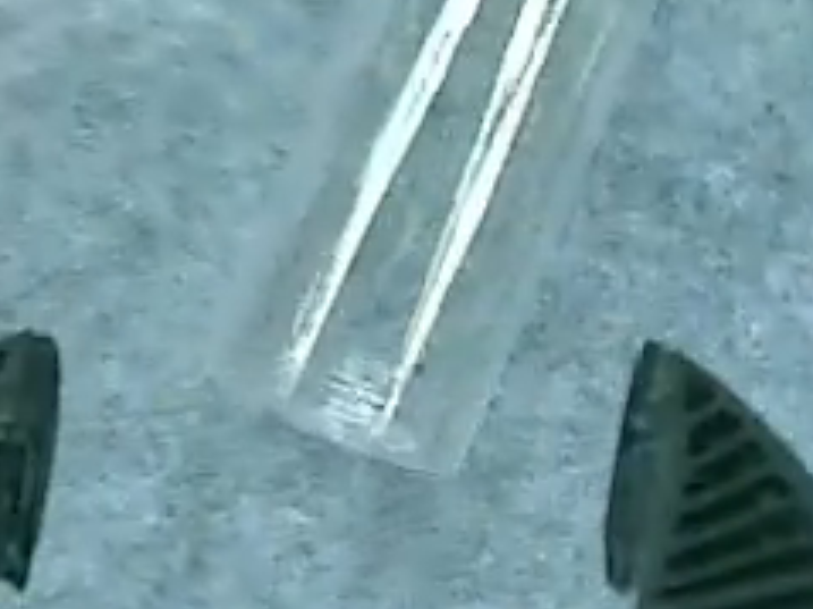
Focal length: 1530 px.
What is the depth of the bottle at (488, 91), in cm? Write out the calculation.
Real size ≈ 4.0 cm
Opposite edges: (369, 43), (596, 135)
Size in the image = √((596 - 369)² + (135 - 43)²) = 245 px
Depth = focal length · real size / size in the image = 1530 · 4.0 / 245 = 25.0 cm
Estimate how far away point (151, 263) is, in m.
0.25
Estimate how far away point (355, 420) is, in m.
0.25
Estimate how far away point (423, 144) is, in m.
0.25
